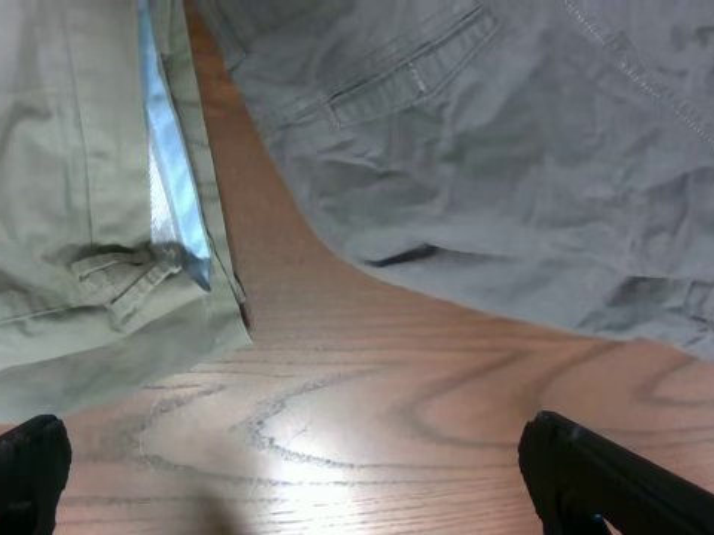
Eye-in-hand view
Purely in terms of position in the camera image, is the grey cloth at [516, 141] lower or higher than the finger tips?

Higher.

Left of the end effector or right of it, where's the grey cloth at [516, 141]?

Right.

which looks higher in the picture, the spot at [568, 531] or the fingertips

The fingertips.

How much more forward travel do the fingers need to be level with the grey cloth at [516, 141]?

277 mm.

